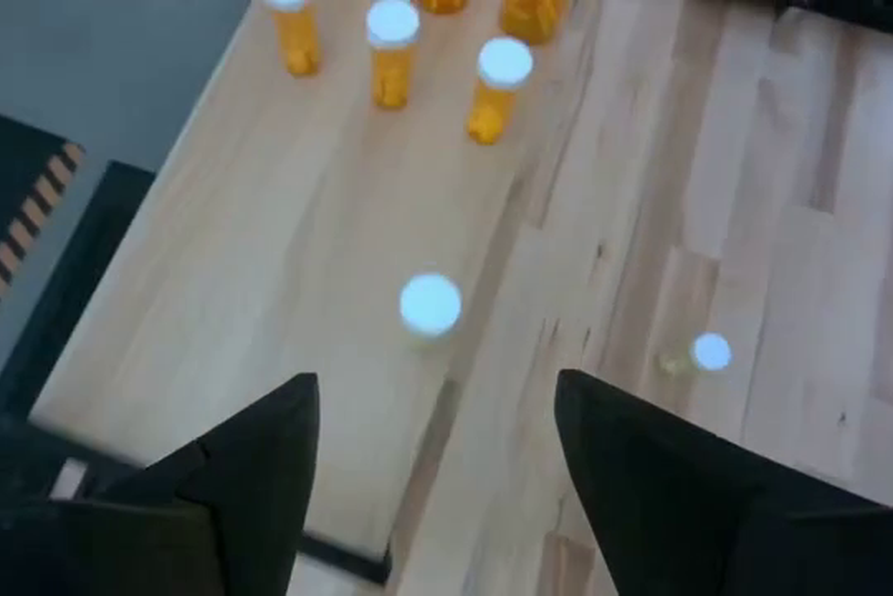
State whether the white cap at (x=506, y=60) appears left or right of the gripper.
=> right
Is the orange medicine bottle at (x=296, y=65) rightward of where the gripper currently is?
=> no
Along the line the hand is pointing, how far ahead of the fingertips does the orange medicine bottle at (x=296, y=65) lie? Measure in cm.
=> 25.7 cm
If the hand keeps moving straight where it points, how far until the fingertips are level with the white cap at (x=506, y=60)? Measure in cm.
=> 19.4 cm
